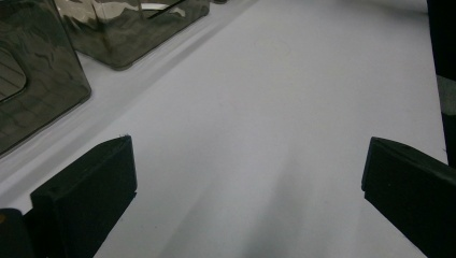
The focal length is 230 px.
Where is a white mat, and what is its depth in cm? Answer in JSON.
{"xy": [269, 108], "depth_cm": 19.4}
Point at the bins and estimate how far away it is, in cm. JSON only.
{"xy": [32, 81], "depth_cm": 13.8}
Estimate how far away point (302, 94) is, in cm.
21.0
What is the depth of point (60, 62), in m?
0.148
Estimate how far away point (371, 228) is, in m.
0.139
